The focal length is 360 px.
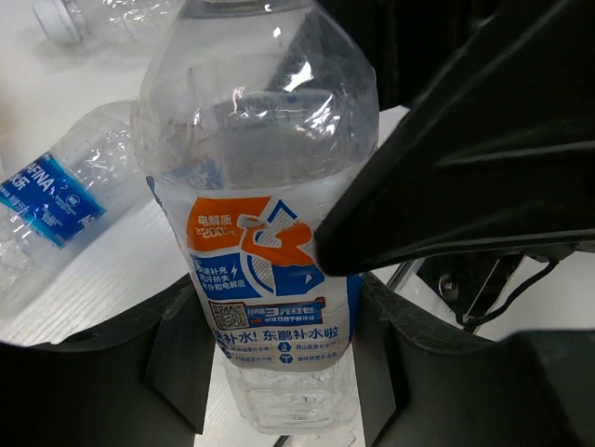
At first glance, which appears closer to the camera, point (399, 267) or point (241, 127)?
point (241, 127)

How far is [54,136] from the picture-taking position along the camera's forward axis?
0.293 meters

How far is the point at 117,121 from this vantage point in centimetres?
26.5

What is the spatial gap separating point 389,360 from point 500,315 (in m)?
0.399

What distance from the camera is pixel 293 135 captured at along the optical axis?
87 mm

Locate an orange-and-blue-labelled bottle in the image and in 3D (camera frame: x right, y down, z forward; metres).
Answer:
(265,185), at (-0.008, -0.010, 0.084)

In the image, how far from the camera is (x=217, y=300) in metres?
0.104

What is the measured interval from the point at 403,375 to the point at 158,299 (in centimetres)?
6.8

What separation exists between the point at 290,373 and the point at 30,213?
0.668 ft

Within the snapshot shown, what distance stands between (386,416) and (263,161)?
0.066 metres

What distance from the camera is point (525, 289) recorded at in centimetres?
43.1

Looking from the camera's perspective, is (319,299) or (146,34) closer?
(319,299)

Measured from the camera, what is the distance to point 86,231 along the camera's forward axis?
11.31 inches

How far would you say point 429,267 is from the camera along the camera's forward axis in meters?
0.389

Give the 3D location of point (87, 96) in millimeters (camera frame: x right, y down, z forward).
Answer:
(-181, -113, 307)

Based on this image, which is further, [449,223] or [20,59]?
[20,59]

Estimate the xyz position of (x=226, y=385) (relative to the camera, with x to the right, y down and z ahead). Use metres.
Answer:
(-0.062, 0.130, 0.302)

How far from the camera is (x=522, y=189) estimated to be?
8.1 cm
